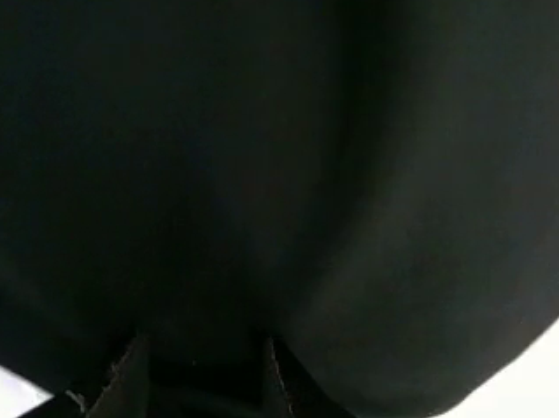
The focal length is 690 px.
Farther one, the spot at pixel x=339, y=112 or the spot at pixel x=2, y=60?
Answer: spot at pixel x=339, y=112
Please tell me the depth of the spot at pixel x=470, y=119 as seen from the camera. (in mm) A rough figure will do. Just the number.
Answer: 161
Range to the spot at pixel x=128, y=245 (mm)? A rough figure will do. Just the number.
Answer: 145
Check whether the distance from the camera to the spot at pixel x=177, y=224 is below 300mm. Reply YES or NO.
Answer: YES
